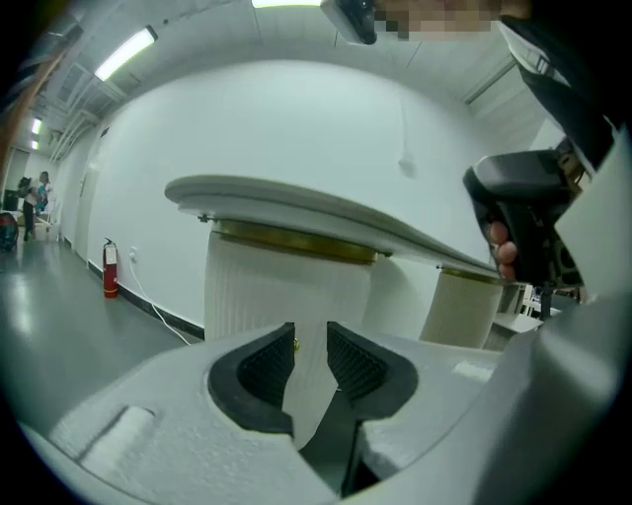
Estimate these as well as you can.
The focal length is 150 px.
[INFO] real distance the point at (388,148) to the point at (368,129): 167 millimeters
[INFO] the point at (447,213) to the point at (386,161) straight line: 536 millimeters
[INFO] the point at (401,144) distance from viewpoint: 735 millimeters
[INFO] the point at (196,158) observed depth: 700 millimeters
